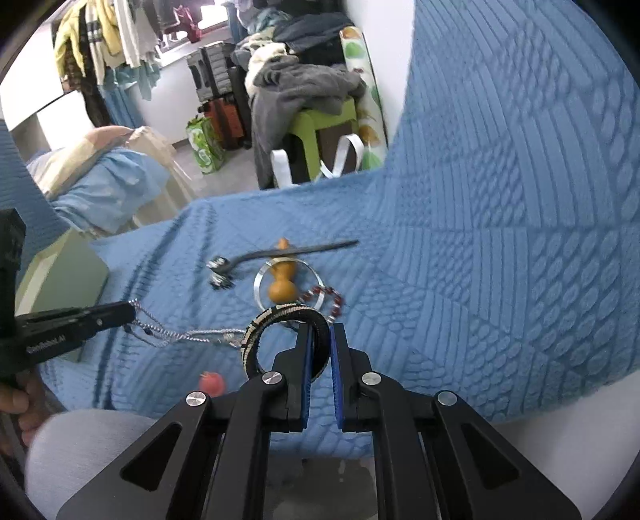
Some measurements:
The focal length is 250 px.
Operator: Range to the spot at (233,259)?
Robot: 26.2 cm
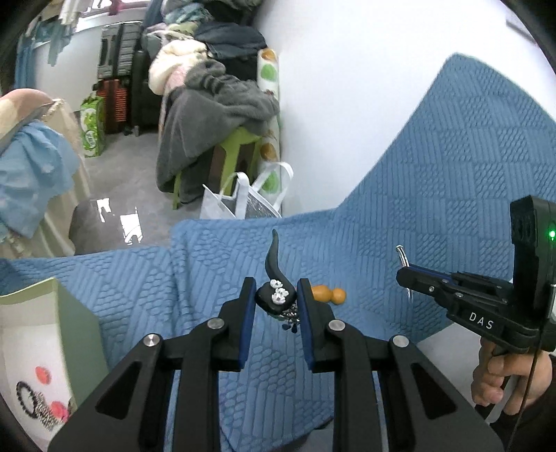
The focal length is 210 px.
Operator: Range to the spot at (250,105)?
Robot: 54.7 cm
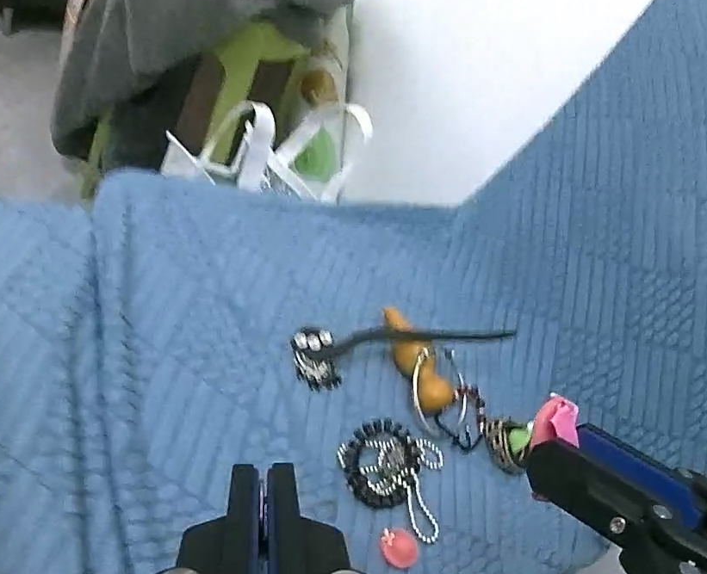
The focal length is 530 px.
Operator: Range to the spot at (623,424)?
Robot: 38.3 cm
